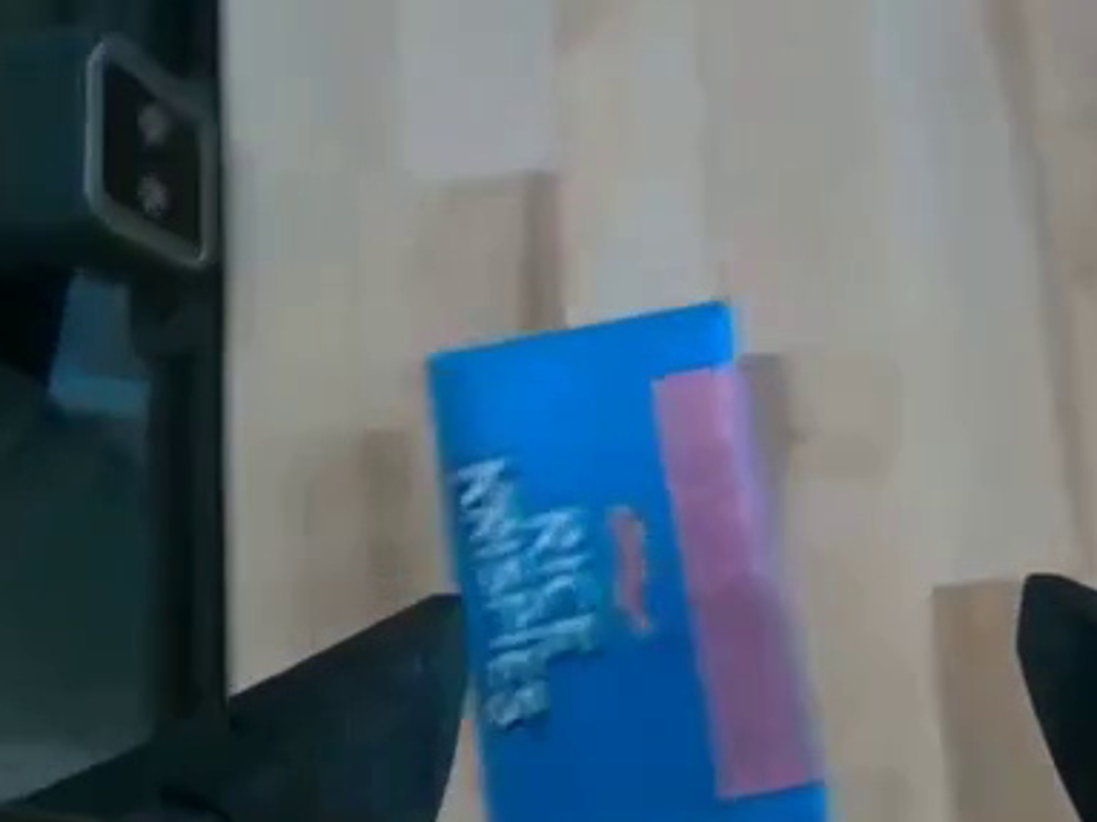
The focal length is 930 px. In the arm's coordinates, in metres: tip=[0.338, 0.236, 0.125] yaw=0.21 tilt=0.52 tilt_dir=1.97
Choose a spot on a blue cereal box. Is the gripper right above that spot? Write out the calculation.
Blue cereal box: at (628, 585)
Going straight down, the gripper lands at: (746, 612)
Offset right in the picture ≈ -0.016 m
Offset up in the picture ≈ 0.003 m
Picture right, in the arm's axes = (cos(yaw), sin(yaw)) = (cos(0.21), sin(0.21)) = (0.978, 0.208)
Picture up, in the arm's axes = (-sin(yaw), cos(yaw)) = (-0.208, 0.978)
Move = offset right × picture right + offset up × picture up = -0.016 × (0.978, 0.208) + 0.003 × (-0.208, 0.978) = (-0.016, 0.000) m
Goal = tip + move = (0.338, 0.236) + (-0.016, 0.000) = (0.322, 0.236) m
Length of the move = √((-0.016)² + 0.000²) = 0.016 m
Lined up (within 0.02 m)? 0.016 < 0.02, so yes
